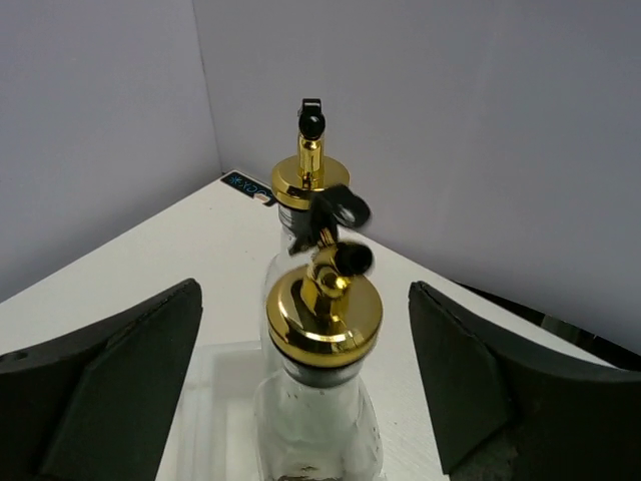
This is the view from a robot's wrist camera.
* **farther object (the spot at column 231, row 427 | the spot at column 50, row 167):** The spot at column 50, row 167
* **range the spot at column 50, row 167 to the spot at column 542, row 390:** 0.542 m
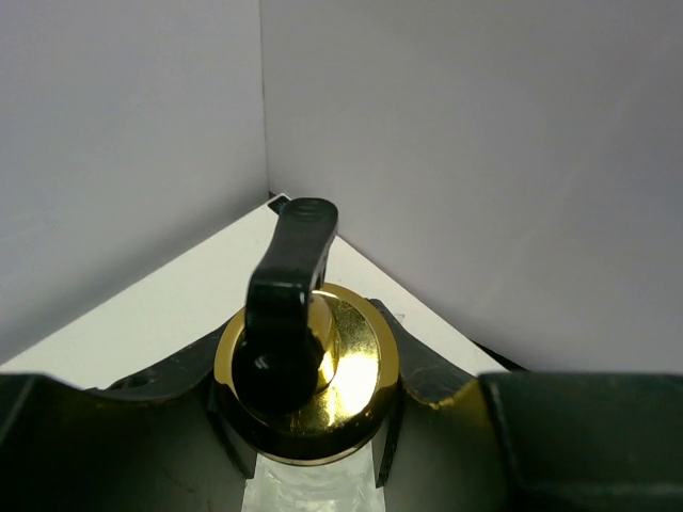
* **farther object (the spot at column 306, row 364 | the spot at column 204, row 273):** The spot at column 204, row 273
* **range the spot at column 469, row 174 to the spot at column 67, row 397:** 0.439 m
